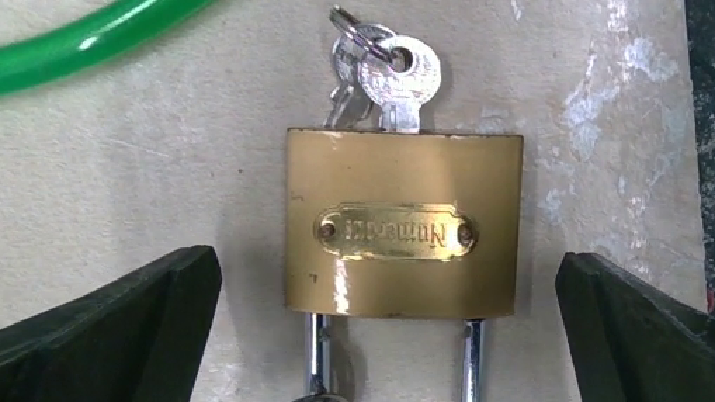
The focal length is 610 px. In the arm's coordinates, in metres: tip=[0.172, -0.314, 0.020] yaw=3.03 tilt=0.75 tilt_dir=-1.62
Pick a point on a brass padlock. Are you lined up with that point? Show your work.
Brass padlock: at (403, 201)
Going straight down, the gripper lands at: (388, 263)
Offset right in the image: about 0.004 m
Offset up in the image: about 0.017 m
Image right, in the arm's axes = (cos(yaw), sin(yaw)) = (cos(3.03), sin(3.03)) = (-0.994, 0.111)
Image up, in the arm's axes = (-sin(yaw), cos(yaw)) = (-0.111, -0.994)
Move = offset right * image right + offset up * image up = 0.004 * (-0.994, 0.111) + 0.017 * (-0.111, -0.994) = (-0.006, -0.016) m
Target = tip + move = (0.172, -0.314) + (-0.006, -0.016) = (0.166, -0.330) m
Distance to move = sqrt((-0.006)^2 + (-0.016)^2) = 0.017 m
Lined up (within 0.02 m)? 0.017 < 0.02, so yes
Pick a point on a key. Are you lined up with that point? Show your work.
Key: at (399, 83)
Going straight down, the gripper lands at: (388, 263)
Offset right in the image: about 0.002 m
Offset up in the image: about 0.045 m
Image right, in the arm's axes = (cos(yaw), sin(yaw)) = (cos(3.03), sin(3.03)) = (-0.994, 0.111)
Image up, in the arm's axes = (-sin(yaw), cos(yaw)) = (-0.111, -0.994)
Move = offset right * image right + offset up * image up = 0.002 * (-0.994, 0.111) + 0.045 * (-0.111, -0.994) = (-0.007, -0.045) m
Target = tip + move = (0.172, -0.314) + (-0.007, -0.045) = (0.165, -0.359) m
Distance to move = sqrt((-0.007)^2 + (-0.045)^2) = 0.046 m
Lined up (within 0.02 m)? 0.046 >= 0.02, so no
